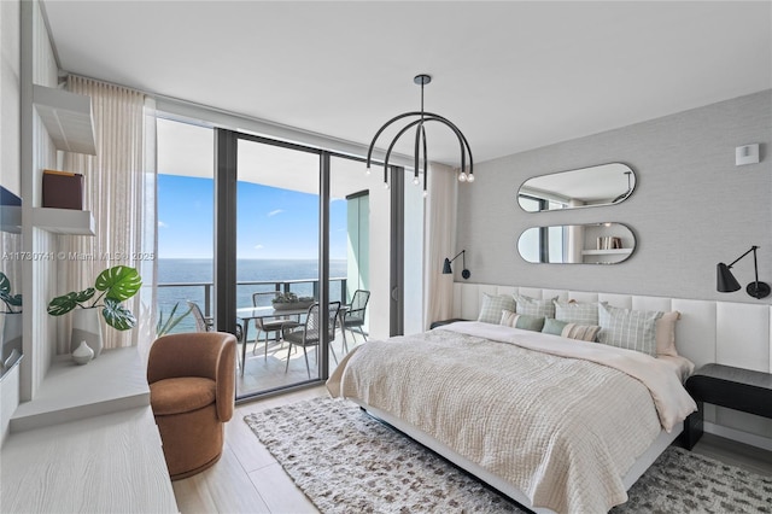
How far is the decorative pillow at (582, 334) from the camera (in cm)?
320.0
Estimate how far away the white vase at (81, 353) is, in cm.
214.3
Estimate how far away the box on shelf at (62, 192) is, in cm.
183.4
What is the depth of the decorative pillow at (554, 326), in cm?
341.8
